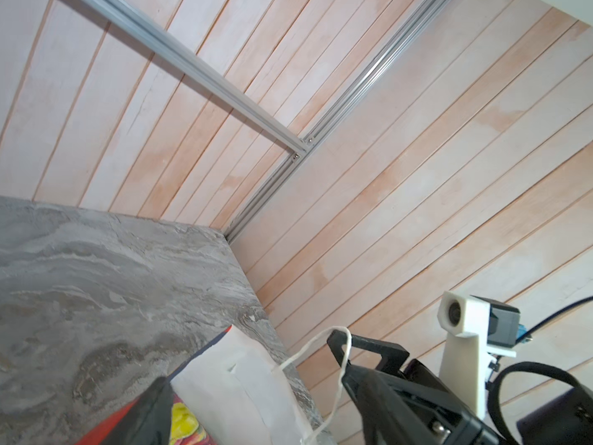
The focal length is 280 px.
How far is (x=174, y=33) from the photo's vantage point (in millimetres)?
463

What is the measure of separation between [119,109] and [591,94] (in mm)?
911

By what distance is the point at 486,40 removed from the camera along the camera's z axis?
715 mm

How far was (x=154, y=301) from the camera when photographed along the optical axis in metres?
0.55

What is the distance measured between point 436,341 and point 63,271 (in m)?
0.79

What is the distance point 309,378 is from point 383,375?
671 mm

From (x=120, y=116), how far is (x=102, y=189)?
0.17 m

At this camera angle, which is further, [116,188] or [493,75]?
[493,75]

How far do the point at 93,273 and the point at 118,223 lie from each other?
6.12 inches

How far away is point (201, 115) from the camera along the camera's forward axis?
23.90 inches

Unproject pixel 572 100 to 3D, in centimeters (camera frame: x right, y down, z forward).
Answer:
(54.9, -22.9, 64.0)

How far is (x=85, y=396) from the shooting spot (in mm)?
361

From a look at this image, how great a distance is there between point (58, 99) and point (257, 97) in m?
0.39

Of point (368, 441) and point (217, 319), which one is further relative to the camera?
point (217, 319)

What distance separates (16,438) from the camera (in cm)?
28.5

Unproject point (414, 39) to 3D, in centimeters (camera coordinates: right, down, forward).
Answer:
(30.1, -44.5, 78.2)

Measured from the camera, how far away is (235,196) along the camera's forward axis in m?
0.88

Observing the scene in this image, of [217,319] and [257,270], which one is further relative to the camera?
[257,270]

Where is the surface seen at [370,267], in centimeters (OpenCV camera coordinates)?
(19.1, 11.5, 78.0)

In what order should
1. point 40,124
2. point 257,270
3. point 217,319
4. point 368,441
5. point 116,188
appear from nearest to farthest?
point 368,441 < point 40,124 < point 116,188 < point 217,319 < point 257,270

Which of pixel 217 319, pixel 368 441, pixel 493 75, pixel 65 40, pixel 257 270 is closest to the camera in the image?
pixel 368 441

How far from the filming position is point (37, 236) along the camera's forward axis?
45.1cm

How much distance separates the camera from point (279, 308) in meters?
0.88
